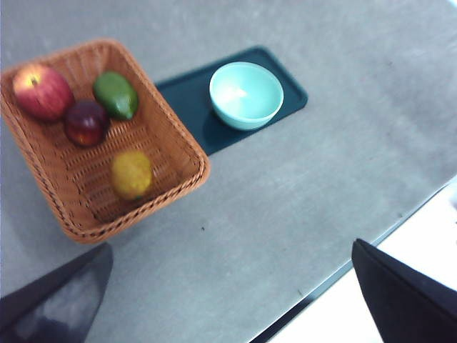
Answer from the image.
Prompt: Does the hand have to go higher or lower in its camera image to point at the red apple? Reply in plain English.
Response: Pointing the TCP at the red apple means moving it in the image up.

Prompt: Determine the left-right offset of the red apple from the fingertips. [centimeters] Reply in plain English.
Response: The off-center distance of the red apple from the gripper centerline is 25.5 cm to the left.

Prompt: To get my fingers lined up with the yellow-brown fruit, which way and how far do I move sideways, in centimeters? Reply in plain English.
Response: Measured sideways from the fingers, the position of the yellow-brown fruit is 13.2 cm to the left.

Prompt: Where does the dark purple fruit at column 86, row 122 sit laterally compared with the fingertips, in centimeters? Reply in plain English.
Response: I need to move sideways to line up with the dark purple fruit at column 86, row 122, and the move is 19.7 cm to the left.

Prompt: Could you tell me how far to the left or right the green fruit at column 116, row 95 is from the fingers, in centimeters? Reply in plain English.
Response: The left/right displacement of the green fruit at column 116, row 95 relative to the tool tip is 17.0 cm to the left.

Prompt: In the gripper's frame of reference, is the green fruit at column 116, row 95 up or down from the jaws' axis, and how much, in centimeters? Reply in plain English.
Response: On the wrist cam picture, the green fruit at column 116, row 95 is away from where the fingers aim, vertically, by 1.0 cm up.

Prompt: Find the depth of the red apple. [centimeters] Reply in plain English.
Response: The photo places the red apple at a depth of 43.1 cm.

